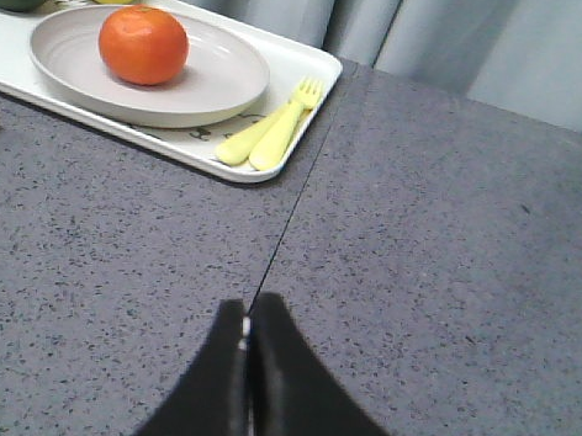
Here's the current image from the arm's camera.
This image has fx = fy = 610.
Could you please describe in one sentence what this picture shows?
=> A dark gripper is over a speckled grey surface, with a white tray beyond it holding a pale plate with a round orange-red item on it and yellow cutlery beside the plate.
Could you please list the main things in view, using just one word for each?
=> Tray, plate, fruit, cutlery, gripper, table
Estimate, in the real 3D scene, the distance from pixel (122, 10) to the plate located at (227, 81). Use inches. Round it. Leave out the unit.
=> 5
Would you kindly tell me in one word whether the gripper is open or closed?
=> Closed
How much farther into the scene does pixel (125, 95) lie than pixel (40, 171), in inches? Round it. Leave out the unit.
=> 4
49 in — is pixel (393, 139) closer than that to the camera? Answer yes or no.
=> Yes
